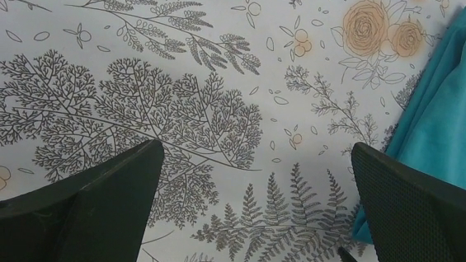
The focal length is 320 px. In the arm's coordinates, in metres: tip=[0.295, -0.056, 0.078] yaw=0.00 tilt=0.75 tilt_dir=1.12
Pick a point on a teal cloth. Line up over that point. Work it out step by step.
Teal cloth: at (460, 133)
Spot straight below the gripper: (217, 117)
Gap right in the image ≈ 0.184 m
Gap up in the image ≈ -0.021 m
Image right, in the arm's axes = (cos(yaw), sin(yaw)) = (cos(0.00), sin(0.00)) = (1.000, 0.000)
Image up, in the arm's axes = (-sin(yaw), cos(yaw)) = (0.000, 1.000)
Move = gap right × image right + gap up × image up = 0.184 × (1.000, 0.000) + (-0.021) × (0.000, 1.000) = (0.184, -0.021) m
Target = tip + move = (0.295, -0.056) + (0.184, -0.021) = (0.479, -0.077) m
Length of the move = √(0.184² + (-0.021)²) = 0.185 m
Lined up already (within 0.02 m)? 0.185 ≥ 0.02, so no
